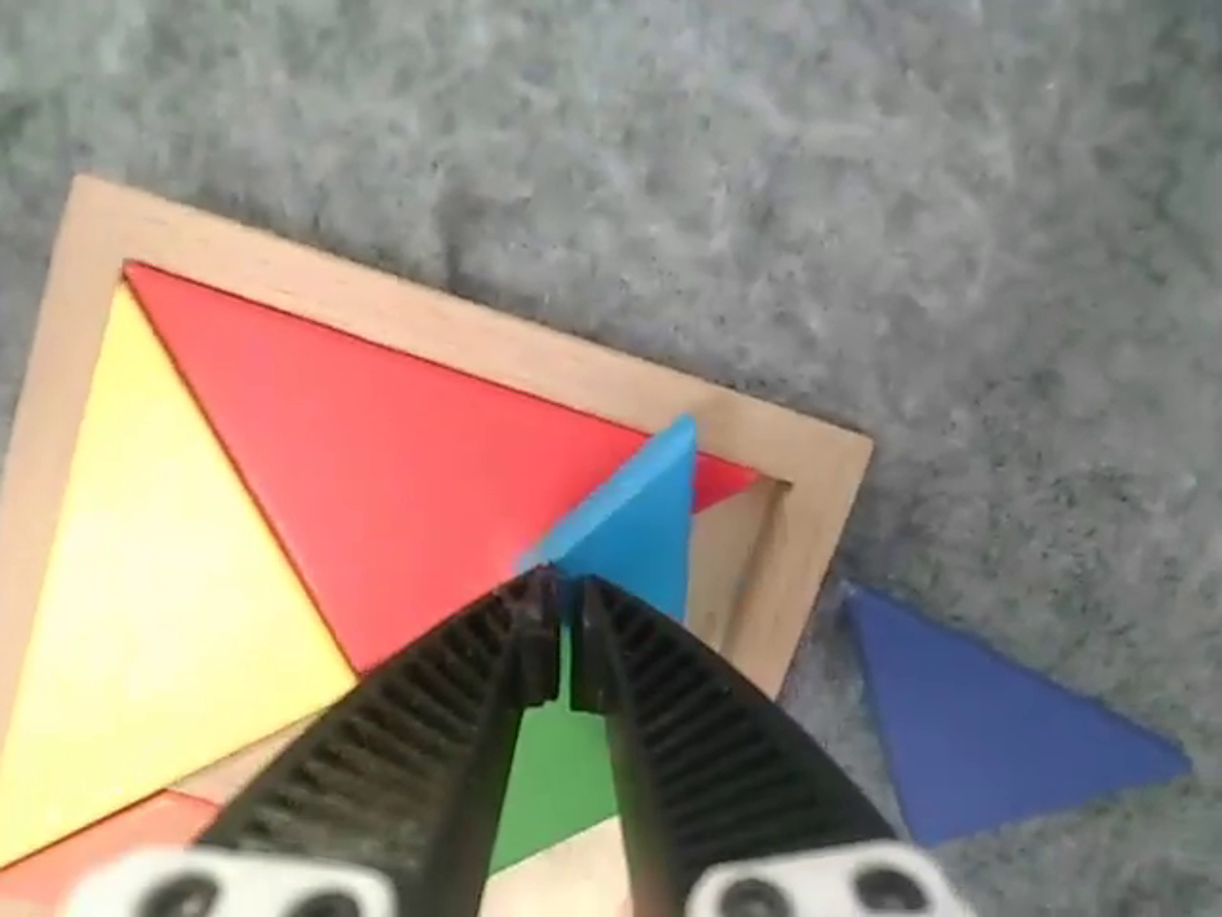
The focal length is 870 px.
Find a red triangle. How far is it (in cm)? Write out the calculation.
Position in the image: (382, 478)
Endpoints: (307, 587), (387, 348)
Size in the image = sqrt((387 - 307)**2 + (587 - 348)**2) = 252 px
Physical size ~ 3.8 cm
Depth = focal length * physical size / size in the image = 870 * 3.8 / 252 = 13.1 cm
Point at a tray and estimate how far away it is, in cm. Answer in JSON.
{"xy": [478, 342], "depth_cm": 12.5}
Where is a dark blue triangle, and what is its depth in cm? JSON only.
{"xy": [993, 736], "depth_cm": 14.3}
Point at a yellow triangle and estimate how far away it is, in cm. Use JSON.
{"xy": [153, 648], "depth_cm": 13.2}
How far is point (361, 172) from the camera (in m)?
0.131
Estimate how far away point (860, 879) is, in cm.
7.6
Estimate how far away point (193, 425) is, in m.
0.126
